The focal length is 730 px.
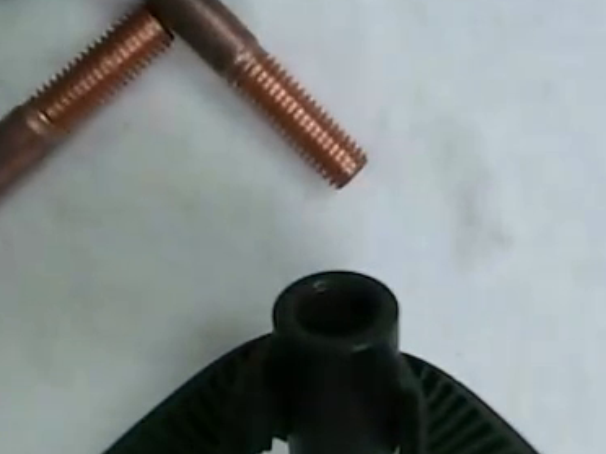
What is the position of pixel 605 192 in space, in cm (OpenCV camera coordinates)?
(6.0, -0.7, 14.1)

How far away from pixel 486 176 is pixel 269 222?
0.044 metres

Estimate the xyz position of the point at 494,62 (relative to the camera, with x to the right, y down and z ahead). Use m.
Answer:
(0.037, -0.032, 0.142)

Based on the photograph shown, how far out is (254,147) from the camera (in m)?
0.145

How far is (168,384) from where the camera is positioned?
0.487 ft

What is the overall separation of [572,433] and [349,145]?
74 mm

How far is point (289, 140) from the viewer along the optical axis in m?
0.141

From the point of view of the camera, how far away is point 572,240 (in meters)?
0.142

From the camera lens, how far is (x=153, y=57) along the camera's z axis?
14.5 cm

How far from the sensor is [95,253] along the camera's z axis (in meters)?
0.148

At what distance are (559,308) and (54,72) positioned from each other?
0.109 m

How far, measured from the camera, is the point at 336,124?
5.67 inches

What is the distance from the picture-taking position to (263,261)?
146 mm

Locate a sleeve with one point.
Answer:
[338, 326]

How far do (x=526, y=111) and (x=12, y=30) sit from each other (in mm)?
100
